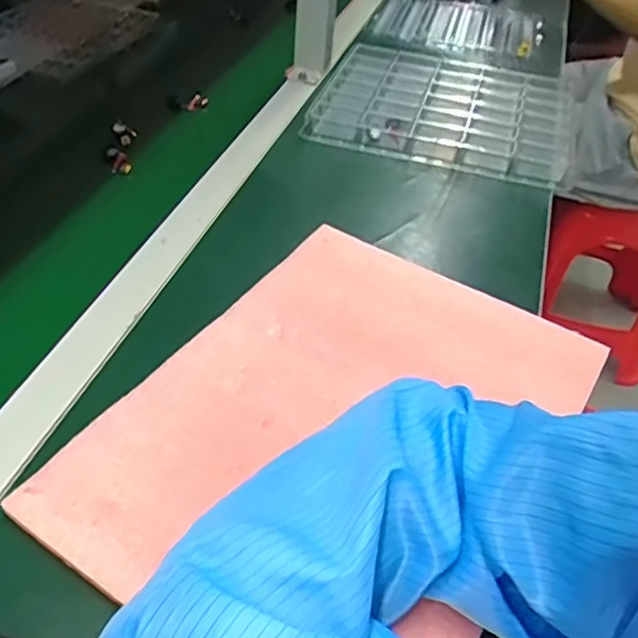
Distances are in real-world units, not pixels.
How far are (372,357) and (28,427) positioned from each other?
0.782 feet

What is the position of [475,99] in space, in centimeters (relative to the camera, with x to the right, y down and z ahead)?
(17.7, -24.8, 75.9)

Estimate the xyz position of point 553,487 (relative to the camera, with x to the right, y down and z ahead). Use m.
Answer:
(0.104, 0.074, 0.296)

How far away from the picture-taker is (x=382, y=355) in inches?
19.00

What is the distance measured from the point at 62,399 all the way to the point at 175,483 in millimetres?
124

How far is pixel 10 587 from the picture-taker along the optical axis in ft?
1.177

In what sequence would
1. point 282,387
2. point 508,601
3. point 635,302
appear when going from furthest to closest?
point 635,302
point 282,387
point 508,601

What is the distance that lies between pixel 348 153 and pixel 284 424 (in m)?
0.374

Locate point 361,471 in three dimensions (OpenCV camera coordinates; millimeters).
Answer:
(21, 74, 325)

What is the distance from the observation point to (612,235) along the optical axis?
4.355ft

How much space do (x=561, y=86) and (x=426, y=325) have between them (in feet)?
1.481

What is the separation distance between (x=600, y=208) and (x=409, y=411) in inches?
39.38

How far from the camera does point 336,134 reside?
725 millimetres

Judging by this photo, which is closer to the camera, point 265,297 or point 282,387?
point 282,387

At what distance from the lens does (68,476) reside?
1.292ft

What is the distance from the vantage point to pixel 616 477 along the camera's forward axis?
27.4cm

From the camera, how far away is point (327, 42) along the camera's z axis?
80.1cm

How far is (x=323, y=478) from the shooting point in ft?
1.069

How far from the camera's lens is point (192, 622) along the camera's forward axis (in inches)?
9.95

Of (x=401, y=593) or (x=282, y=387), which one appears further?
(x=282, y=387)

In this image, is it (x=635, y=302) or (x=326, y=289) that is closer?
(x=326, y=289)

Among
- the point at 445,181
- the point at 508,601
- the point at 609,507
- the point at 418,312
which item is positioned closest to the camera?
the point at 609,507

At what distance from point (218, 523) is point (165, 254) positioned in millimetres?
317
